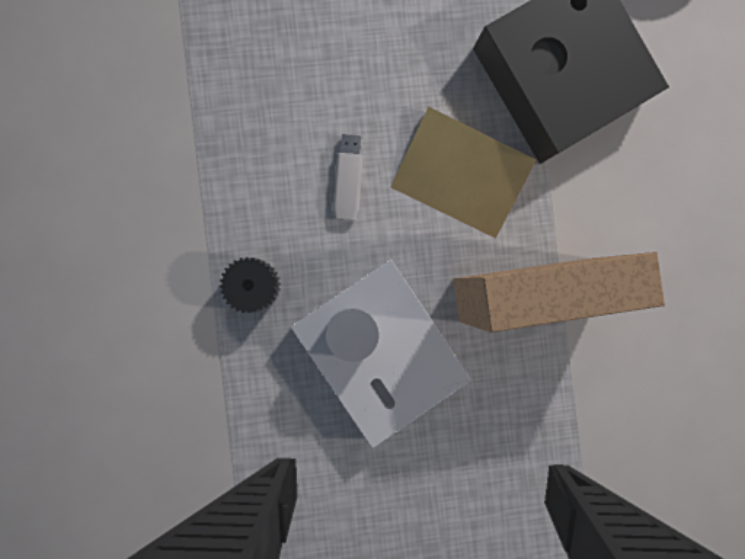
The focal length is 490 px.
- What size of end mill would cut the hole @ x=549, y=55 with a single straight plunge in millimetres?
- 22 mm
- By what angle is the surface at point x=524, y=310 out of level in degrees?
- 0°
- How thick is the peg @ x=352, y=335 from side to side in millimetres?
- 29 mm
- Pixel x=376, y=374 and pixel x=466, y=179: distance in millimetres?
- 132 mm
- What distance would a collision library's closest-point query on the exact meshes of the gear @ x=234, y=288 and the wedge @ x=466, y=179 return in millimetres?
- 88 mm
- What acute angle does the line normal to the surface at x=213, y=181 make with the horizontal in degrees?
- 90°
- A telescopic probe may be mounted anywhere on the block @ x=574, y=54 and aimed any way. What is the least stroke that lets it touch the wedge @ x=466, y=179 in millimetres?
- 5 mm
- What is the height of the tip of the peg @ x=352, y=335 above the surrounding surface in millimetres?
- 18 mm
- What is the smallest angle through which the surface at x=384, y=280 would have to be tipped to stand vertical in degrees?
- 90°
